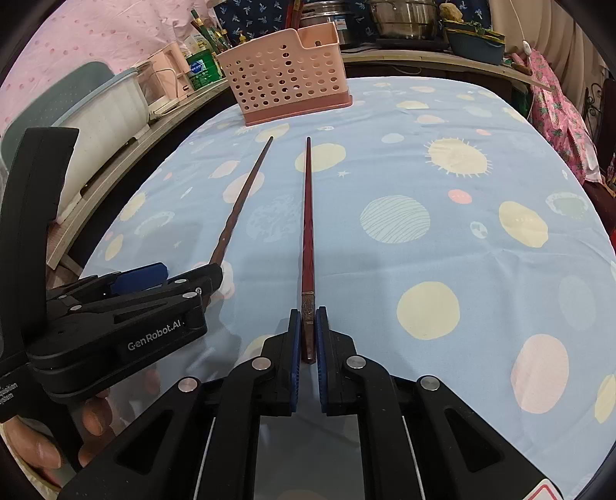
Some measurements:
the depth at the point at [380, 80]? 0.378 meters from the camera.
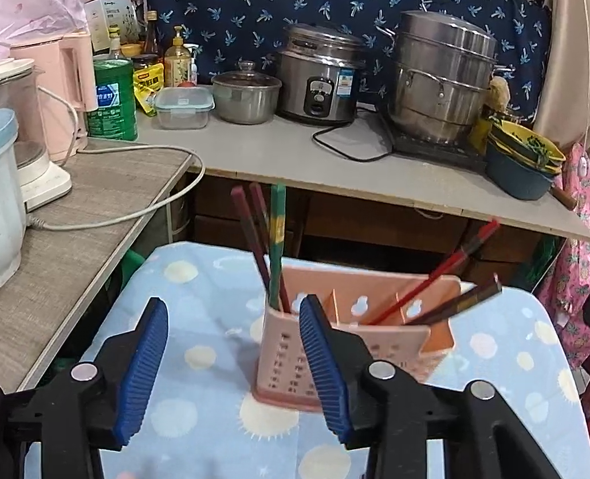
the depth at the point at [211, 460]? 0.282 meters from the camera.
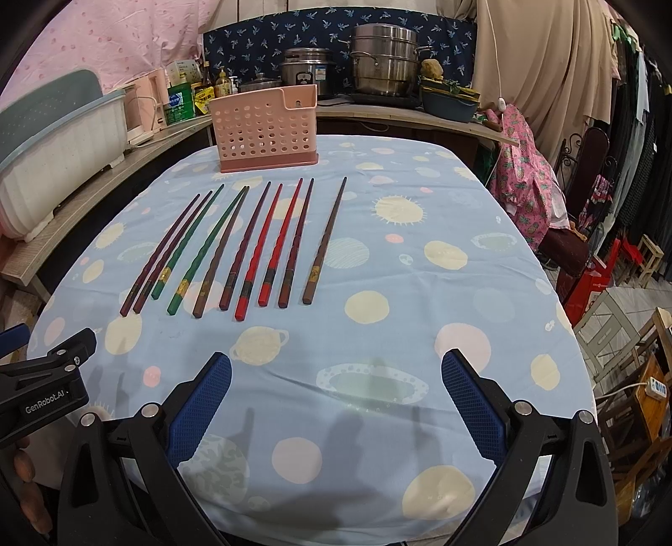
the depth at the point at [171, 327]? 0.191 meters from the camera.
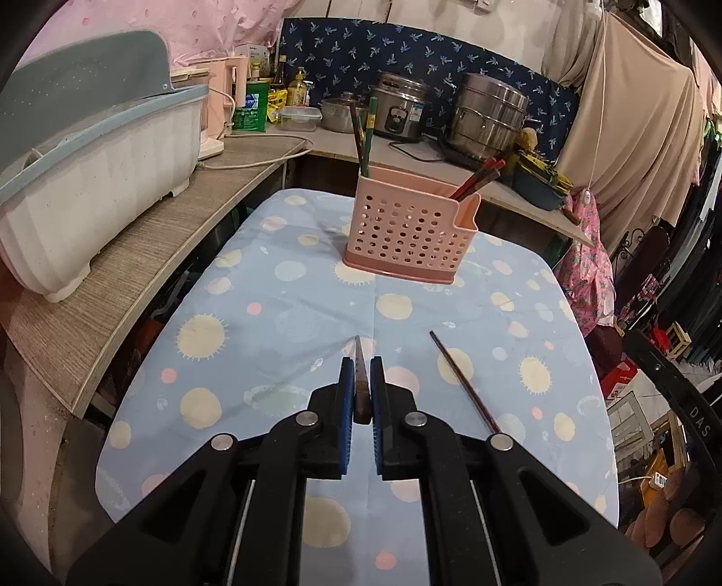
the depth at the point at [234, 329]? 0.308 meters from the camera.
